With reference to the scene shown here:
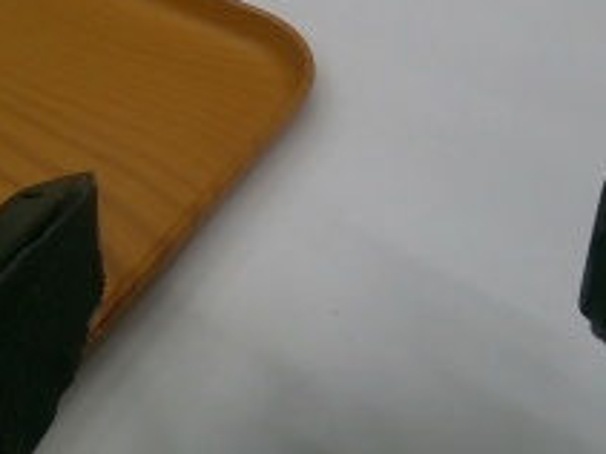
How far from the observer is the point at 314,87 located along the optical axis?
21.3 centimetres

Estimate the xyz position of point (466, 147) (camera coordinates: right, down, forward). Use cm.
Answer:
(5.2, -2.6, 20.2)

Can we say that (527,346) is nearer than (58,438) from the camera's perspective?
No

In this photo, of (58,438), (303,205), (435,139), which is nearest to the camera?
(58,438)

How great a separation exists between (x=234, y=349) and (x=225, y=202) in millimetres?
45

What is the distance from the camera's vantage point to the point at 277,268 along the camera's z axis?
16.6cm

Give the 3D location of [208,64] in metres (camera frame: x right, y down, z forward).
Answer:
(-0.032, -0.055, 0.208)

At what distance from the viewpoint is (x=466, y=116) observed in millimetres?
212

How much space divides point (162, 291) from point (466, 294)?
79 millimetres

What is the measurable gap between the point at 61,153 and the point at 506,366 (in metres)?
0.134

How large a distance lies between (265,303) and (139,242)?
3.7cm

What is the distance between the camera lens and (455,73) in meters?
0.226

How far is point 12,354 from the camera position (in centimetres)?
6.9

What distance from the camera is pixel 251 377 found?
0.481ft

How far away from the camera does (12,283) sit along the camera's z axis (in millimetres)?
68

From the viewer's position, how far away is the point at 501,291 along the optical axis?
169 millimetres

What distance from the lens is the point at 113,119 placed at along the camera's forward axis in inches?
7.43

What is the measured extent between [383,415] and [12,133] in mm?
131

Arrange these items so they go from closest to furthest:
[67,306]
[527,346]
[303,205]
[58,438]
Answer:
[67,306], [58,438], [527,346], [303,205]

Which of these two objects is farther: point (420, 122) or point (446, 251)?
point (420, 122)

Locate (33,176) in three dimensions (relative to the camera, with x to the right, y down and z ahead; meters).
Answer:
(-0.076, -0.014, 0.172)

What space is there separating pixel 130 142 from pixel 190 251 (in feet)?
0.139
